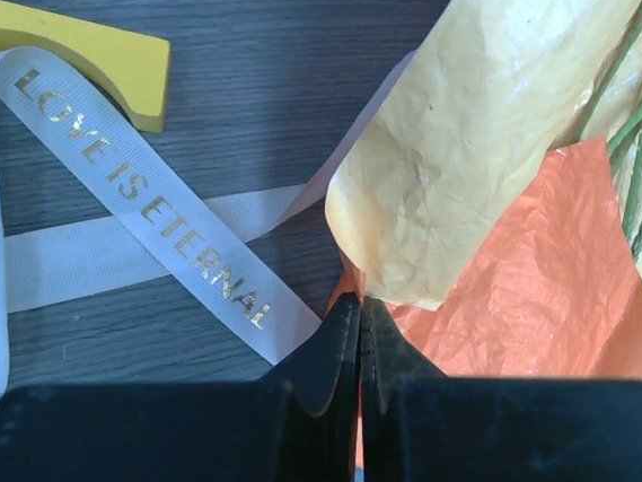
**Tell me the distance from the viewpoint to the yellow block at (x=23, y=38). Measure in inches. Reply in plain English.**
Somewhere near 5.9 inches.

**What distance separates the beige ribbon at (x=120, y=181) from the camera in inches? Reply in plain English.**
That's 6.8 inches.

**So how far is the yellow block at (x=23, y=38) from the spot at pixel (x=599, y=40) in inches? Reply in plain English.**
They're about 6.1 inches apart.

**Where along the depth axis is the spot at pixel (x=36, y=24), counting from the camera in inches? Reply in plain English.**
It's about 5.8 inches away.

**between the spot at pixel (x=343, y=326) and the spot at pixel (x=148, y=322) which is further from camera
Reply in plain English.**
I think the spot at pixel (x=148, y=322).

